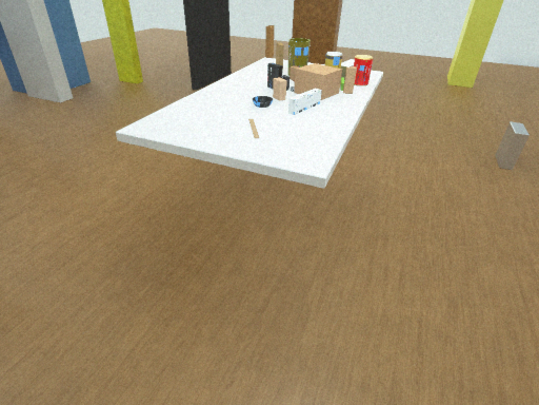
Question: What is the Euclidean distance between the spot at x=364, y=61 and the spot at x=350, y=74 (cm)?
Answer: 13.1 centimetres

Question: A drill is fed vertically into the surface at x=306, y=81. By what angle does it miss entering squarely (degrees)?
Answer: 90 deg

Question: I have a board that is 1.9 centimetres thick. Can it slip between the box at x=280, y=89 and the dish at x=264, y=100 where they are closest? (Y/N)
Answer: Y

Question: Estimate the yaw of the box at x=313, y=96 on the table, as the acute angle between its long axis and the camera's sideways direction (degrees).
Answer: 50 deg

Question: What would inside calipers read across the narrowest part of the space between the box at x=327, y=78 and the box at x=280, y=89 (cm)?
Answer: 7.5 centimetres

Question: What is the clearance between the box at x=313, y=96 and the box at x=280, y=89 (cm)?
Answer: 8.8 centimetres

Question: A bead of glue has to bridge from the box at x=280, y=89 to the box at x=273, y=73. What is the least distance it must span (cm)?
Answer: 6.4 centimetres

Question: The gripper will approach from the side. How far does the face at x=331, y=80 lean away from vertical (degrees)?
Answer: 0 deg

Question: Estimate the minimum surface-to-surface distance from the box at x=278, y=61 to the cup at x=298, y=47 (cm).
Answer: 7.2 centimetres

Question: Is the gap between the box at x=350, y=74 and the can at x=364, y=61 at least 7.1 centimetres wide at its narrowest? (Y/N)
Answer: Y

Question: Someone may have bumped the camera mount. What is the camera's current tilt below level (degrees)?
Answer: 35 deg

